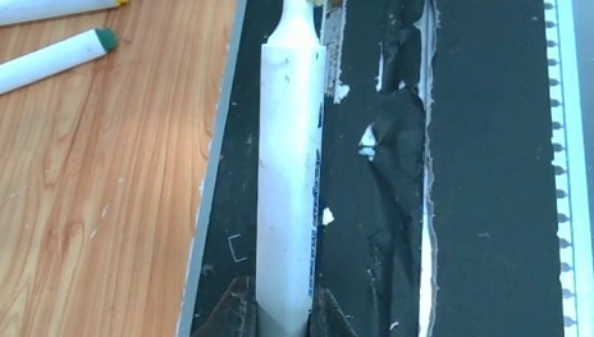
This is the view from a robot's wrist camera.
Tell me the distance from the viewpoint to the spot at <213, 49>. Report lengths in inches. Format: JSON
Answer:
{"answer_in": 11.2}
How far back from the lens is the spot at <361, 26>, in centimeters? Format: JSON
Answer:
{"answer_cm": 28.3}
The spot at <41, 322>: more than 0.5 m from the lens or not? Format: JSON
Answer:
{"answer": false}
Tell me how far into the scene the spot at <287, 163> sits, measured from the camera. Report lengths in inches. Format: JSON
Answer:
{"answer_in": 4.2}
